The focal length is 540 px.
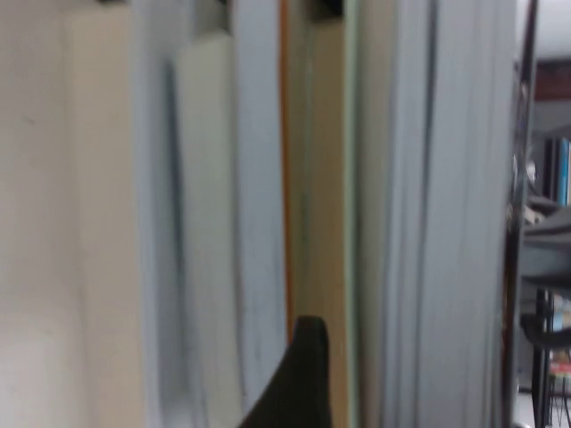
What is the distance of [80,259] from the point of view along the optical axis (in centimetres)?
18.7

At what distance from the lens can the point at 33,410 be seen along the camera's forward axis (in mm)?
177

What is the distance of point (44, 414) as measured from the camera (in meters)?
0.180

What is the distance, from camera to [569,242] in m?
0.343

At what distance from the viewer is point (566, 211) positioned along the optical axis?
0.349 meters

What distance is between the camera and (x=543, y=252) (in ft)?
1.138

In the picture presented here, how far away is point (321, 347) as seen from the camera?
9.6 centimetres

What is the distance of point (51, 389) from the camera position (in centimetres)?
18.3
